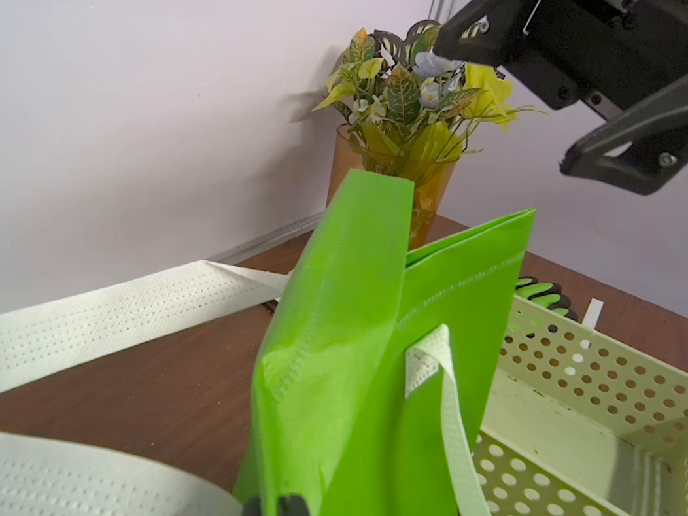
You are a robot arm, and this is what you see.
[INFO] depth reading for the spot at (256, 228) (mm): 661
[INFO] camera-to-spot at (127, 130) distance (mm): 417
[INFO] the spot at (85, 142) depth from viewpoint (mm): 382
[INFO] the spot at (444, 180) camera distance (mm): 643
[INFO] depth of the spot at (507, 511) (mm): 352
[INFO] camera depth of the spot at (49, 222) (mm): 378
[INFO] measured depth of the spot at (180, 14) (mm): 420
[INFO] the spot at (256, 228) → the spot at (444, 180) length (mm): 276
